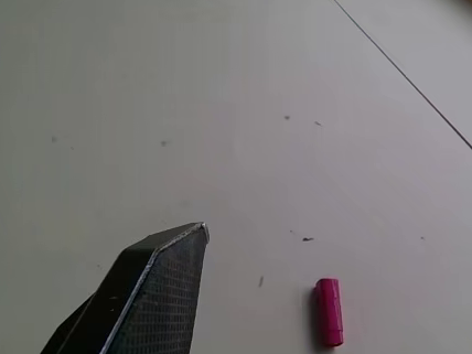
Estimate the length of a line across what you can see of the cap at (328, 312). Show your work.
True size ≈ 3.3 cm
Edges: (325, 278), (332, 347)
Size in pixels = sqrt((332 - 325)^2 + (347 - 278)^2) = 69 px
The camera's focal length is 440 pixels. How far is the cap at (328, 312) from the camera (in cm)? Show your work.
Distance from the camera = focal length * true size / size in pixels = 440 * 3.3 / 69 = 21.0 cm
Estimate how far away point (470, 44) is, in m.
0.413
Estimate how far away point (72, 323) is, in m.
0.063
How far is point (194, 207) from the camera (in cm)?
22.4
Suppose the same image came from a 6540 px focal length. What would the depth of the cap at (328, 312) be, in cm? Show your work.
Distance from the camera = focal length * true size / size in pixels = 6540 * 3.3 / 69 = 312.8 cm
